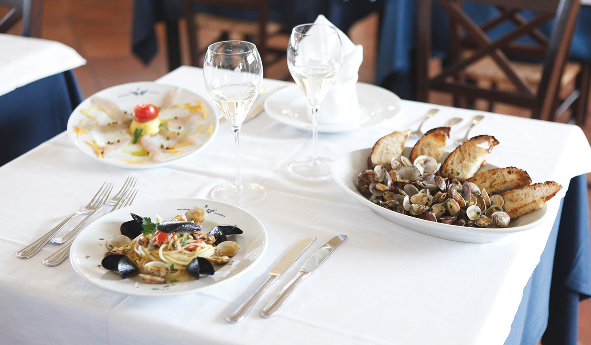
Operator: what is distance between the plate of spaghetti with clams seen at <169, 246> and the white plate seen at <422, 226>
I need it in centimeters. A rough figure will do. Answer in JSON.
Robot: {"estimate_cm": 36}
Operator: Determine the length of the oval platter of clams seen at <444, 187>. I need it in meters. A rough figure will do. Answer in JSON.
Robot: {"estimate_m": 0.33}
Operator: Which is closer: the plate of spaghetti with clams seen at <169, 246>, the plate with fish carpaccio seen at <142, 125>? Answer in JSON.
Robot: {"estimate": "plate of spaghetti with clams"}
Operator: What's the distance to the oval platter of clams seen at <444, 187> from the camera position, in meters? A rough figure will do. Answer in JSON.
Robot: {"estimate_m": 1.16}
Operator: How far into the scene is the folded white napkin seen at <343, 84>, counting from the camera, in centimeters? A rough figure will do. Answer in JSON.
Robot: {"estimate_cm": 147}
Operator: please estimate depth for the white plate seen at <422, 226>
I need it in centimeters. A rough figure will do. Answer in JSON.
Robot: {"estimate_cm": 113}
